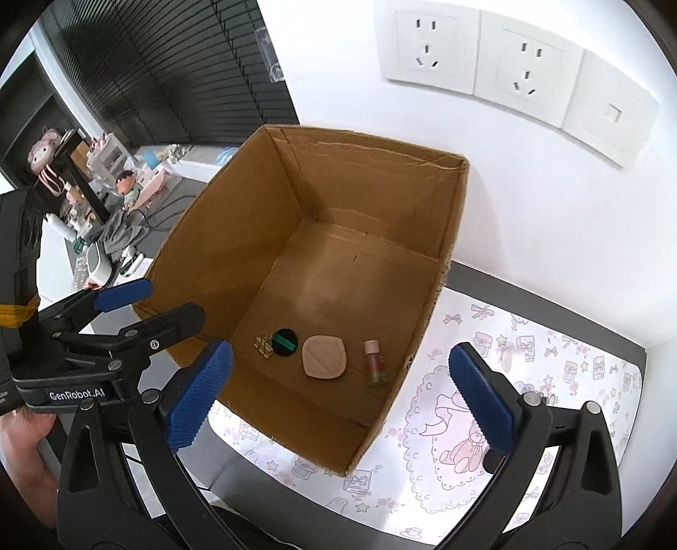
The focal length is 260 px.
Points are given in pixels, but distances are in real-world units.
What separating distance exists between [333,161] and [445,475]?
0.480 meters

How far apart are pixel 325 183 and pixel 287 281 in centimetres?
17.4

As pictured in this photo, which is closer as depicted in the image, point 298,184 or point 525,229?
point 525,229

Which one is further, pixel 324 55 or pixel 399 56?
pixel 324 55

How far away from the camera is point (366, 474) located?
289 millimetres

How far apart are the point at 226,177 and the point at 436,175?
0.258 metres

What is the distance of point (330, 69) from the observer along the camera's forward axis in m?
0.218

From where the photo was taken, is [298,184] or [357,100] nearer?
[357,100]

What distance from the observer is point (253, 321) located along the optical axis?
41.9cm

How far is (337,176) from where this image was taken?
0.367m

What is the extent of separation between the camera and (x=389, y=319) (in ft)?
1.238

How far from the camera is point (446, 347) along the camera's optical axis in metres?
0.353

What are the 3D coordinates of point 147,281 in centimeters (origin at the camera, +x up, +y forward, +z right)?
(-1.2, 19.1, -17.0)

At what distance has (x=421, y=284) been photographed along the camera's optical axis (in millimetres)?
392

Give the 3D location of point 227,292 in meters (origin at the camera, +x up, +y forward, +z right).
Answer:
(-0.037, 0.375, -0.167)

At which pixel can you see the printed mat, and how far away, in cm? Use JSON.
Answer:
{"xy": [529, 360], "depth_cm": 31.1}

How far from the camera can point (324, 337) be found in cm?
36.9

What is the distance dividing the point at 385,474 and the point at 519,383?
242 millimetres
